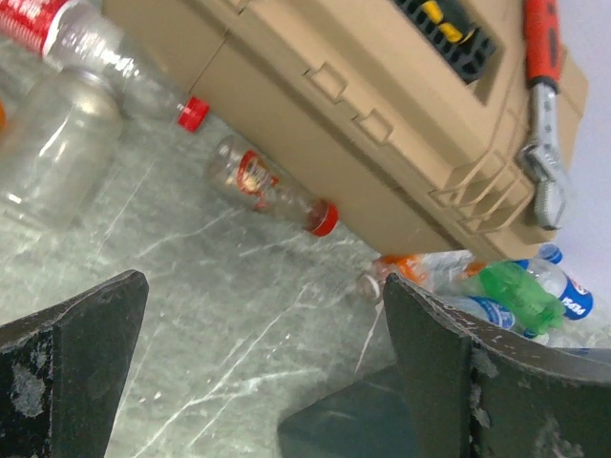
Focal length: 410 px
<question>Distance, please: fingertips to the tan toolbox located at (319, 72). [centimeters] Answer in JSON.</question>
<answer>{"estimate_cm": 19.3}</answer>
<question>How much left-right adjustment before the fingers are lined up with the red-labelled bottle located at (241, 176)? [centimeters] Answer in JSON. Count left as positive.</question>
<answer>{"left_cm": 3.2}</answer>
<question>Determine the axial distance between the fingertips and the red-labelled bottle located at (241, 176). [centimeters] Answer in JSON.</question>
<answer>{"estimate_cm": 20.1}</answer>
